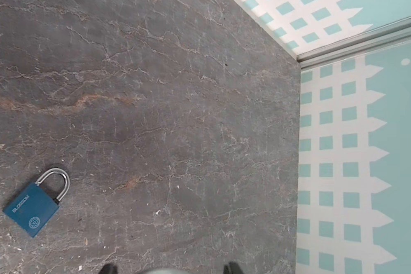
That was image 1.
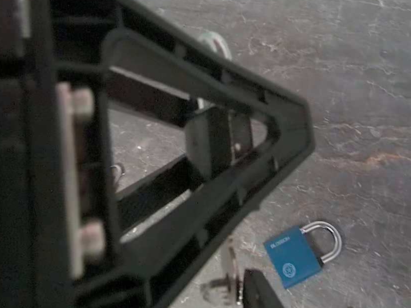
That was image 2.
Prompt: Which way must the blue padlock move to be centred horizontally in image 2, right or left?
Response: left

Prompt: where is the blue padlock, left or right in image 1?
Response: left

